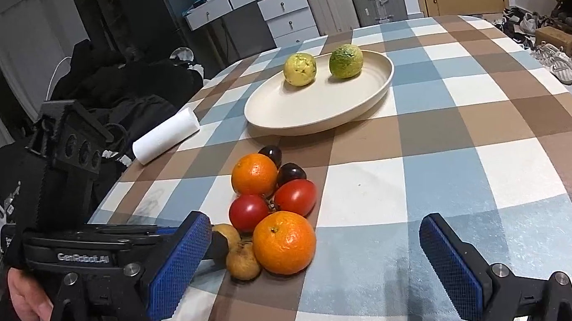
The green fruit at (345, 61) measures 4.6cm across.
When the cream plate at (303, 112) and the white paper roll at (166, 136) are compared by camera distance, the farther is the white paper roll.
The real-world width of the yellow fruit at (300, 69) is close to 4.7cm.
The distance from the camera to the orange at (285, 243) is 14.0cm.
